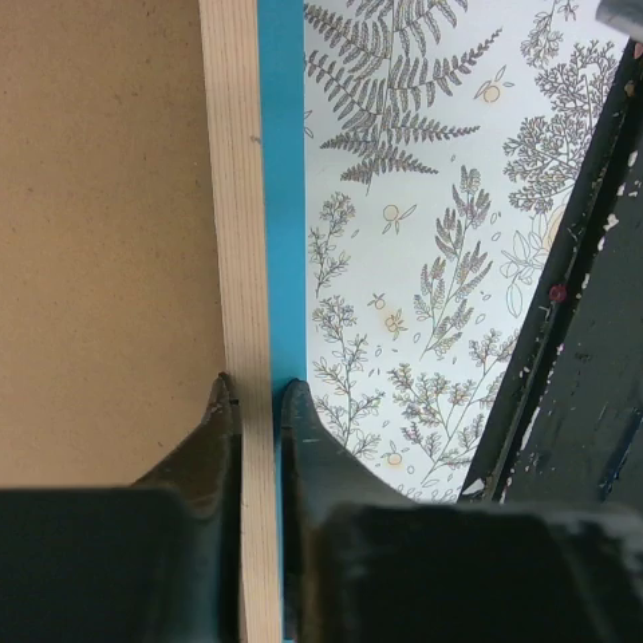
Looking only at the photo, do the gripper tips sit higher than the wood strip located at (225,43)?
no
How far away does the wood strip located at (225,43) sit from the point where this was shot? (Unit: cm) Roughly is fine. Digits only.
11
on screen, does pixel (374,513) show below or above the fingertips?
below
